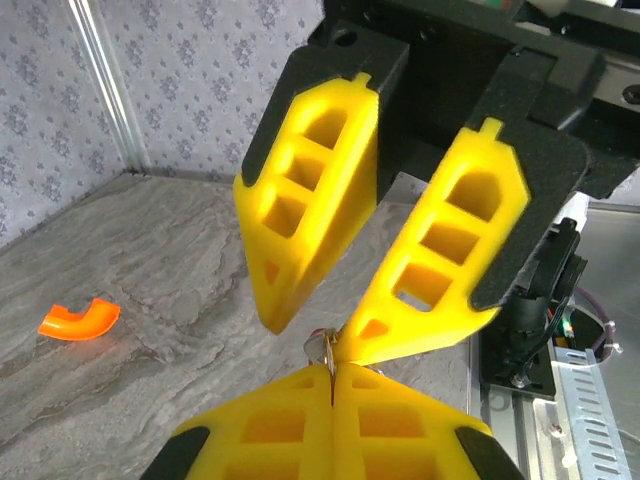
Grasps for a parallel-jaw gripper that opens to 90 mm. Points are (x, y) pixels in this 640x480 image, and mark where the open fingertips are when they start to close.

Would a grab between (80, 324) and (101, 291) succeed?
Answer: No

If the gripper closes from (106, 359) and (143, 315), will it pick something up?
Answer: No

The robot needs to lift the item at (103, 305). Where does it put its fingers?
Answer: [[50, 352], [79, 309]]

